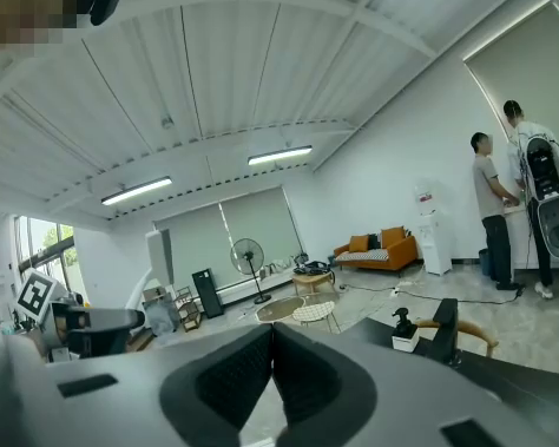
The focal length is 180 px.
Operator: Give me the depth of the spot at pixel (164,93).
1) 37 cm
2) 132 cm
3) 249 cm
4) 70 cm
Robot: 2
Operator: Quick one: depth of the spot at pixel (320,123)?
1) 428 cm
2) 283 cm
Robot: 2
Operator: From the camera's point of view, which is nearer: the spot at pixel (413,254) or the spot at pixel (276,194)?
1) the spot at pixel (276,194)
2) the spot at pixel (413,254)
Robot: 2
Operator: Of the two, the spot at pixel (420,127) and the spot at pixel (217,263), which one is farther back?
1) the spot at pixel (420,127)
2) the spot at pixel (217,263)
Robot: 2
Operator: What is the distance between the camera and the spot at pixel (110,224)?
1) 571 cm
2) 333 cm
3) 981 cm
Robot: 2
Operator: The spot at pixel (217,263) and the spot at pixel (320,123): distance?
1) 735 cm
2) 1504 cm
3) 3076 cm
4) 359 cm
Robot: 4
